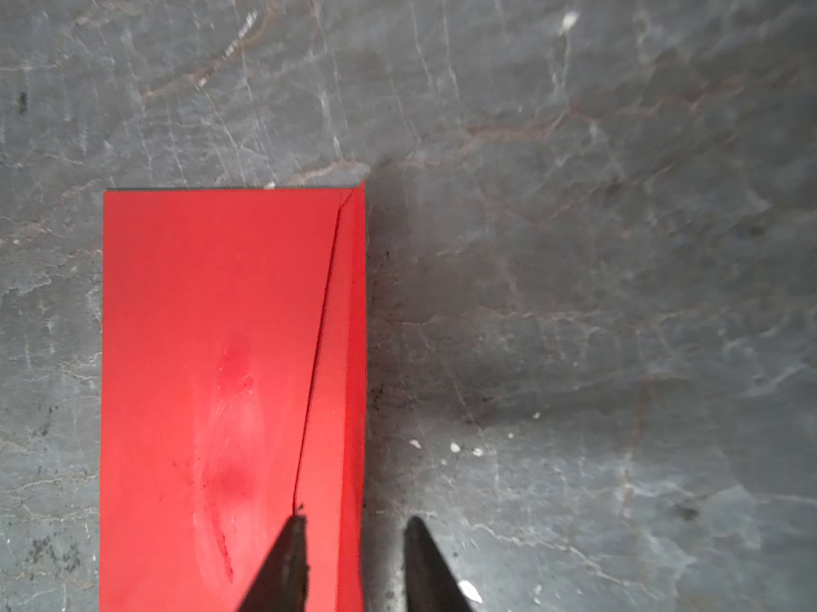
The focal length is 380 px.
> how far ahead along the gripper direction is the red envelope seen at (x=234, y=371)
Around 0.062 meters.
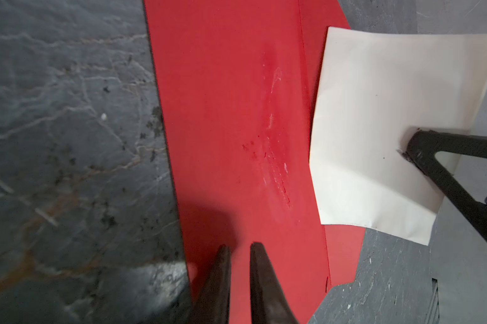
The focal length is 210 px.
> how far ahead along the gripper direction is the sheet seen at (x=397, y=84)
Around 0.080 meters.
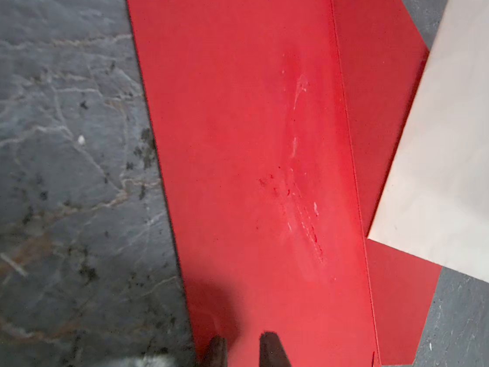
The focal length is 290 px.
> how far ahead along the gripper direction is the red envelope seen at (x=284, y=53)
Around 0.072 meters.
